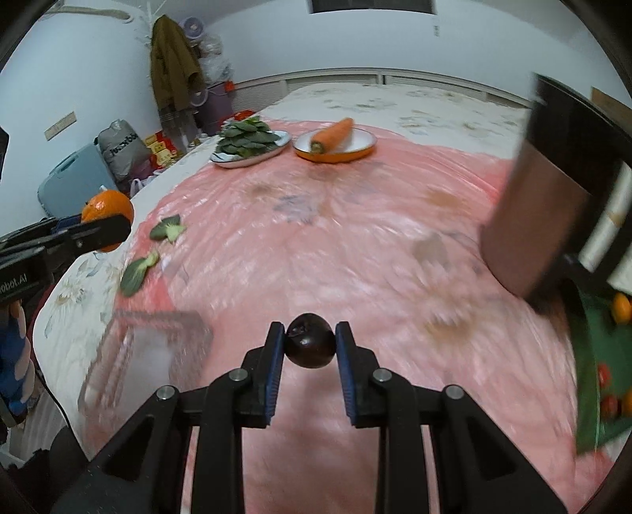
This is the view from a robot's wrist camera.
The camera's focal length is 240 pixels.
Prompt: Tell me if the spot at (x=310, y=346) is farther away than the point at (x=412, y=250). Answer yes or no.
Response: No.

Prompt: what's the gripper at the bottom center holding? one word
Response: Tomato

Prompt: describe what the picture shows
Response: A wrist camera view of a table covered with pink plastic sheeting, with plates of leafy greens and a carrot at the far end, a clear tray on the left, a dark pitcher-like object on the right, and gripper jaws in front.

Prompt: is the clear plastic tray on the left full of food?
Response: No, it looks empty.

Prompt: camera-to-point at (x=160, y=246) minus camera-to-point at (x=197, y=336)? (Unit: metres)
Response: 0.111

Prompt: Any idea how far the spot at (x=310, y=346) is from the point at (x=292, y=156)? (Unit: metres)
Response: 0.431

